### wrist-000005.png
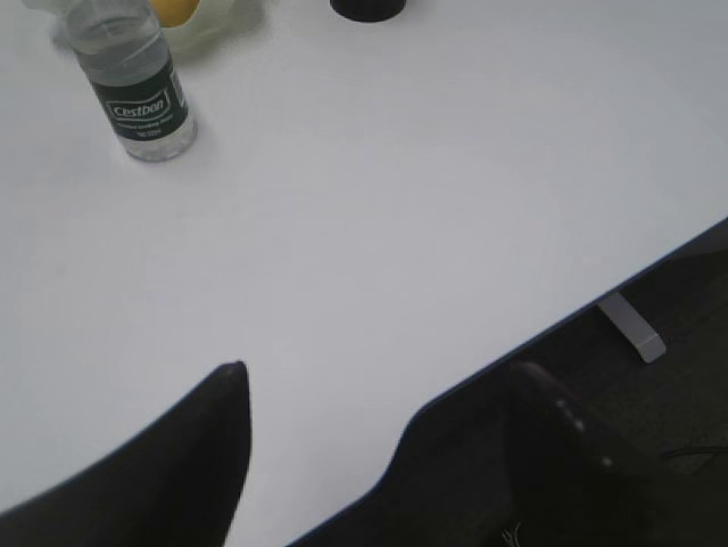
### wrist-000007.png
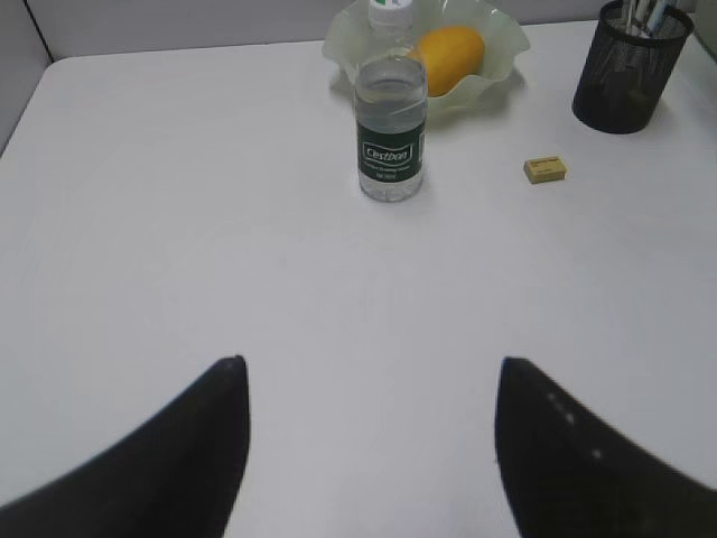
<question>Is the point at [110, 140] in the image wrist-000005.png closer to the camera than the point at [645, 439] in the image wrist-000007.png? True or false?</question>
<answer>False.</answer>
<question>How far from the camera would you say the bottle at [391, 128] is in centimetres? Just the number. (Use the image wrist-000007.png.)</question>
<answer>42.7</answer>
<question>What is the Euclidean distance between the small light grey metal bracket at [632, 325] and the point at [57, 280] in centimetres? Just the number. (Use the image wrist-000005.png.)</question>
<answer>111.4</answer>
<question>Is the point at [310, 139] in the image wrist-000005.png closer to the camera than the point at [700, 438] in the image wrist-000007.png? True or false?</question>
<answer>False.</answer>
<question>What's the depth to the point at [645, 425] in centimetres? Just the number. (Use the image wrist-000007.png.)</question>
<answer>34.1</answer>
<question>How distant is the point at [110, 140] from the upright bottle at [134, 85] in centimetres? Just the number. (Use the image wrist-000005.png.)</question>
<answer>8.1</answer>
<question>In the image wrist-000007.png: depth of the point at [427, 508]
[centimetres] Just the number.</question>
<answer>31.0</answer>
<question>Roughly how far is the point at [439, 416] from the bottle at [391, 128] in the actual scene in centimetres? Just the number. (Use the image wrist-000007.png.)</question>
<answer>21.6</answer>
